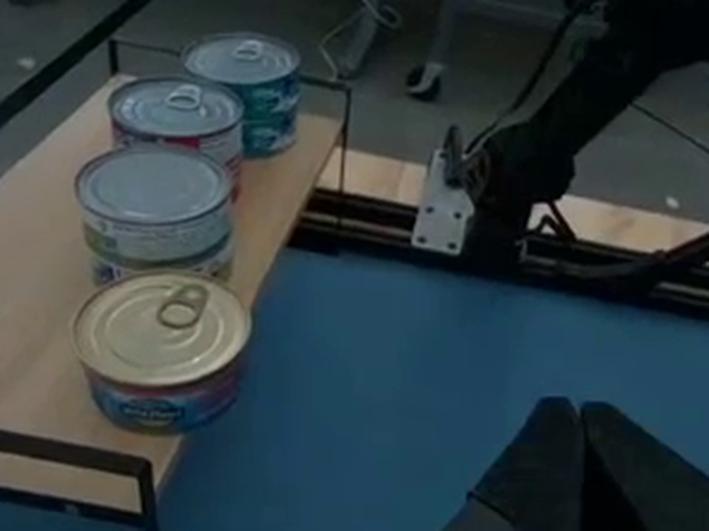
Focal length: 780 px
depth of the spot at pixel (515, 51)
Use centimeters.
324.1 cm
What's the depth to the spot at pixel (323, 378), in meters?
0.662 m
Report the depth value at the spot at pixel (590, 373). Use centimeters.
68.3 cm
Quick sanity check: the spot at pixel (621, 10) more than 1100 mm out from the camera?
no
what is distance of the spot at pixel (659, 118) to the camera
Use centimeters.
297.9 cm
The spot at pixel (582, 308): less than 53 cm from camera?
no
